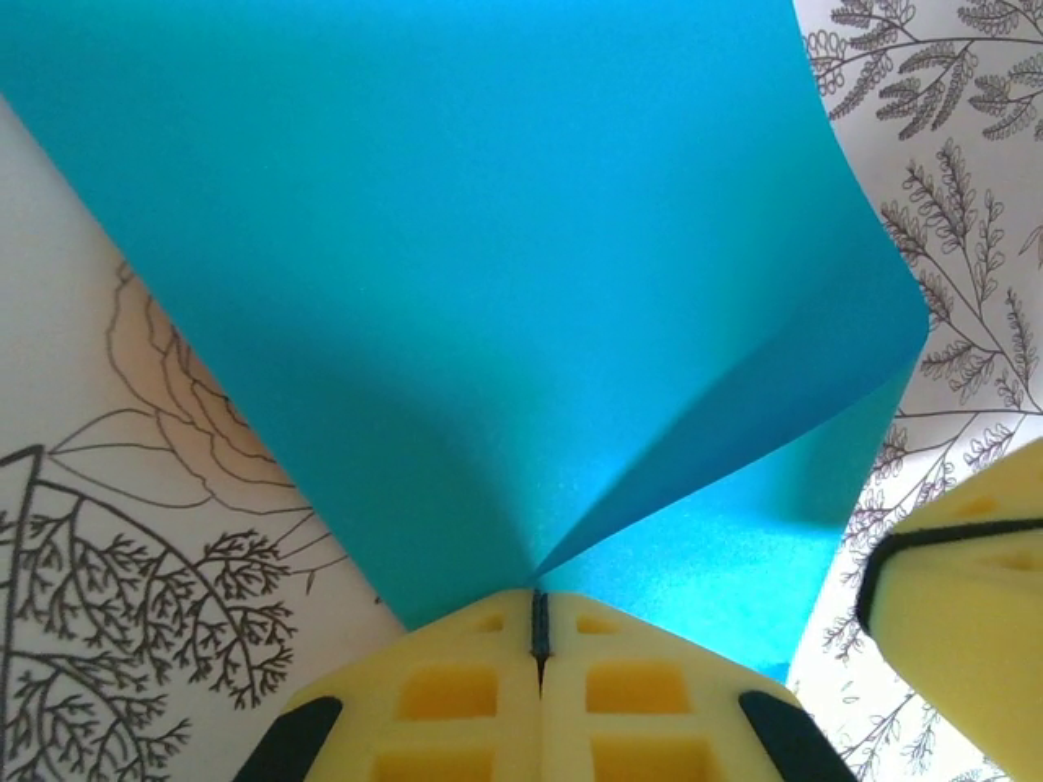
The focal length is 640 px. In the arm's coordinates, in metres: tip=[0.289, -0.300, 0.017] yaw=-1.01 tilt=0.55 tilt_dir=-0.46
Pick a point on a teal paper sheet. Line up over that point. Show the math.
Teal paper sheet: at (541, 276)
Going straight down, the gripper lands at: (533, 618)
Gap right in the image: about 0.001 m
Gap up in the image: about 0.051 m
Image right, in the arm's axes = (cos(yaw), sin(yaw)) = (cos(-1.01), sin(-1.01)) = (0.532, -0.847)
Image up, in the arm's axes = (-sin(yaw), cos(yaw)) = (0.847, 0.532)
Move = gap right * image right + gap up * image up = 0.001 * (0.532, -0.847) + 0.051 * (0.847, 0.532) = (0.044, 0.026) m
New position = tip + move = (0.289, -0.300) + (0.044, 0.026) = (0.333, -0.274) m
Distance to move = sqrt(0.044^2 + 0.026^2) = 0.051 m
Lined up before the move (within 0.02 m)? 0.051 >= 0.02, so no
